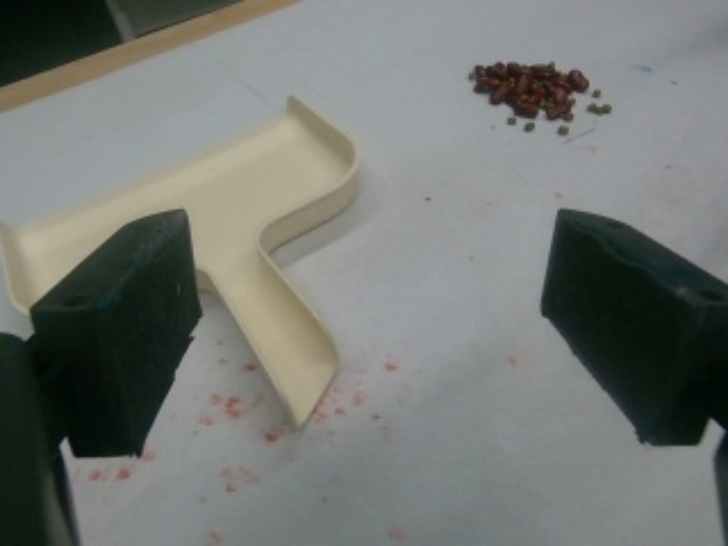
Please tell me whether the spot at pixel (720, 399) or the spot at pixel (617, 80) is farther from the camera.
spot at pixel (617, 80)
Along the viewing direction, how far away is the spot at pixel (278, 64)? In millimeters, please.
358
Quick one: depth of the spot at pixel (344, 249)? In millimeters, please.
232
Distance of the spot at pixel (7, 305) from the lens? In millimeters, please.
223
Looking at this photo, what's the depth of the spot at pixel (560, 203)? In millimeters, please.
241
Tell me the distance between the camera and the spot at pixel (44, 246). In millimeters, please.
247
